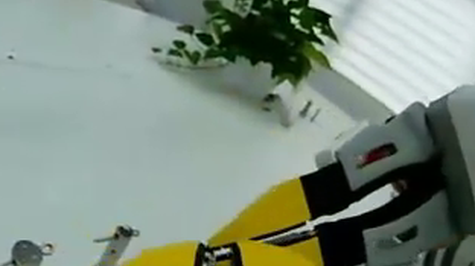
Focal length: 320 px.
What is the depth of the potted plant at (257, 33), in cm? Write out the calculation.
Real size ≈ 38.1 cm
Edges: (206, 12), (330, 64)
Size in the image = √((330 − 206)² + (64 − 12)²) = 134 px
Depth = focal length × real size ÷ size in the image = 320 × 38.1 ÷ 134 = 91.0 cm
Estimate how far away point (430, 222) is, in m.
0.131
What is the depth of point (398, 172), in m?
0.143
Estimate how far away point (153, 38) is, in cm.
101.2
